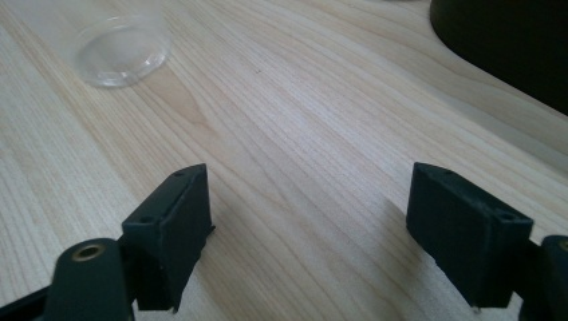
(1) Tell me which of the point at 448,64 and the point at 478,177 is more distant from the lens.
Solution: point at 448,64
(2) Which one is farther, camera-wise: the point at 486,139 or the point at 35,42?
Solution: point at 35,42
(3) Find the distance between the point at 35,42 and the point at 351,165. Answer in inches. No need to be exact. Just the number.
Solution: 7
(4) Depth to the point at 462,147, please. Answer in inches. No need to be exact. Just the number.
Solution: 5
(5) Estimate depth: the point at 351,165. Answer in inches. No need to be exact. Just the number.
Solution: 4
